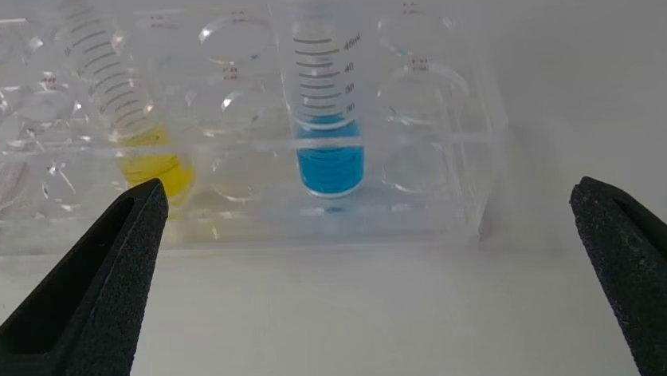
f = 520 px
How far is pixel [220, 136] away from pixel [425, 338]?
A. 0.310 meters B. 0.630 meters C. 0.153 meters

C. 0.153 meters

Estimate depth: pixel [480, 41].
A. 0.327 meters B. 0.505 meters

A. 0.327 meters

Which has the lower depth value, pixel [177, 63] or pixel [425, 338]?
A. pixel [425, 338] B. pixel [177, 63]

A. pixel [425, 338]

